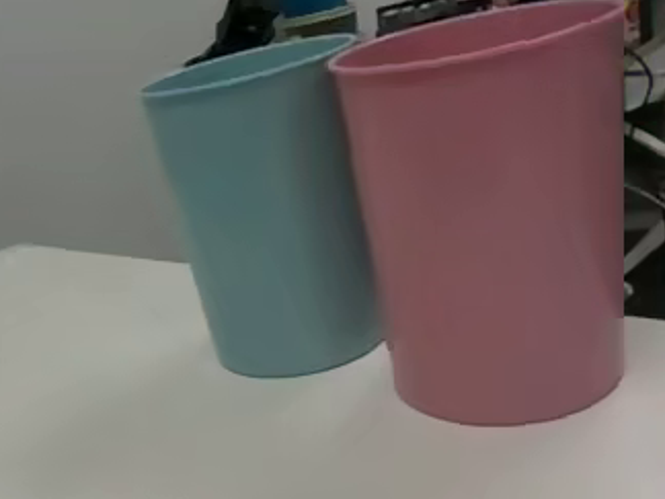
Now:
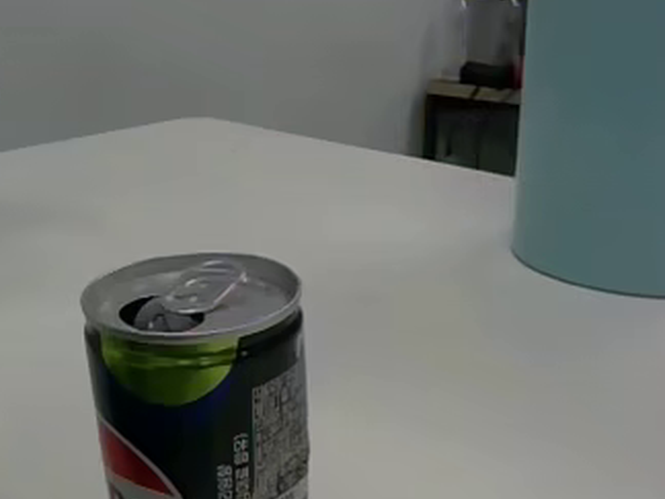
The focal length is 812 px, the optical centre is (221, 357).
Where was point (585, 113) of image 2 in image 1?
[214, 266]
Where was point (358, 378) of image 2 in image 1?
[81, 494]
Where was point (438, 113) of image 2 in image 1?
hidden
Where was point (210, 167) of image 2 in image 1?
[15, 306]
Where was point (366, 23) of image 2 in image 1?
hidden
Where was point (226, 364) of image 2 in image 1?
out of view
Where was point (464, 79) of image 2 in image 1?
hidden
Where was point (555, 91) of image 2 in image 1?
[195, 251]
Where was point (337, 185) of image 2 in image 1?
[109, 307]
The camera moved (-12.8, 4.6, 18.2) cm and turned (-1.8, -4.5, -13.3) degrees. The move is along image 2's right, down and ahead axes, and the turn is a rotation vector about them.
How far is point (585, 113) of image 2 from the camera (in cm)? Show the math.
Same point in image 1: (214, 266)
Lens distortion: small
Without the rotation = (214, 266) rotated by (1.8, 4.5, 13.3) degrees = (302, 248)
Parallax in x = 302 - 585 = -283 px
Pixels from centre = 302 - 221 = 81 px
Depth = (focal length * move right - pixels from centre * move ahead) / parallax = (812 * (-12.8) - 81 * 18.2) / (-283) = (-10393.6 - 1474.2) / (-283) = -11867.8 / (-283) = 41.9 cm
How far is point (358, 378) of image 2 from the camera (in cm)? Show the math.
Same point in image 1: (81, 494)
Lens distortion: small
Without the rotation = (81, 494) rotated by (1.8, 4.5, 13.3) degrees = (122, 439)
Parallax in x = 122 - 358 = -236 px
Pixels from centre = 122 - 221 = -99 px
Depth = (focal length * move right - pixels from centre * move ahead) / parallax = (812 * (-12.8) - (-99) * 18.2) / (-236) = (-10393.6 - (-1801.8)) / (-236) = -8591.8 / (-236) = 36.4 cm
